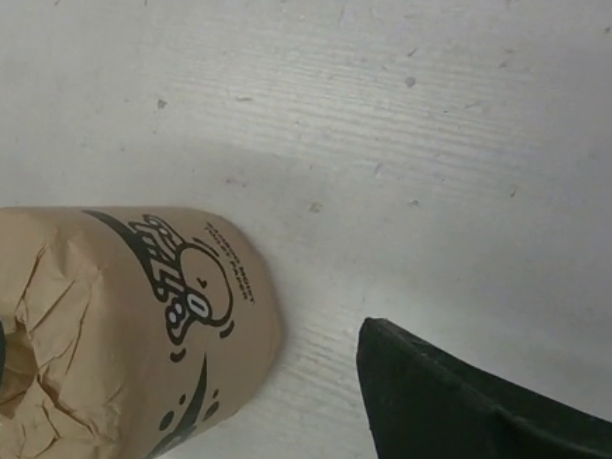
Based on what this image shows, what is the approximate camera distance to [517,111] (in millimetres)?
266

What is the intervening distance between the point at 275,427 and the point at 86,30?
22.5cm

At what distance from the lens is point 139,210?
0.24m

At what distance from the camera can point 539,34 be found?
0.862 feet

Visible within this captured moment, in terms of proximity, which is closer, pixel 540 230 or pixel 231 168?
pixel 540 230

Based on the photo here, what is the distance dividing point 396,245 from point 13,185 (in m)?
0.21

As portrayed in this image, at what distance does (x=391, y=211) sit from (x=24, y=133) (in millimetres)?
203

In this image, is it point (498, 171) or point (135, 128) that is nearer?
point (498, 171)

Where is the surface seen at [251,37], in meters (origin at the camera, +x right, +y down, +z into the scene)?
(-0.026, -0.090, 0.290)

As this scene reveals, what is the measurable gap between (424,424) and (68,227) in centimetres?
13.0

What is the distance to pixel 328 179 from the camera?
28.5 cm

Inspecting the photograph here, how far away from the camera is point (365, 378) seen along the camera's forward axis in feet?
0.47

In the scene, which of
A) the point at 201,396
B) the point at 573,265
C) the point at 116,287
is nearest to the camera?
the point at 116,287

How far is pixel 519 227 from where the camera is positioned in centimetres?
26.8

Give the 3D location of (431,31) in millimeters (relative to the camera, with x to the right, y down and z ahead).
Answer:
(51, -83, 272)

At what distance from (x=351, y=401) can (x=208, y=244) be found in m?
0.10

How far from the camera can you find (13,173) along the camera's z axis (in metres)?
0.33

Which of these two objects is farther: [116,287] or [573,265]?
[573,265]

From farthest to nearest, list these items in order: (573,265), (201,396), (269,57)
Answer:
1. (269,57)
2. (573,265)
3. (201,396)

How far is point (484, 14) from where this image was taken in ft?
0.88

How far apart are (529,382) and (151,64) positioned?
226mm

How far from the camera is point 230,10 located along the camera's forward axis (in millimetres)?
291

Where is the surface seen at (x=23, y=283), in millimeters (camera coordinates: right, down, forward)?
(-91, 17, 184)
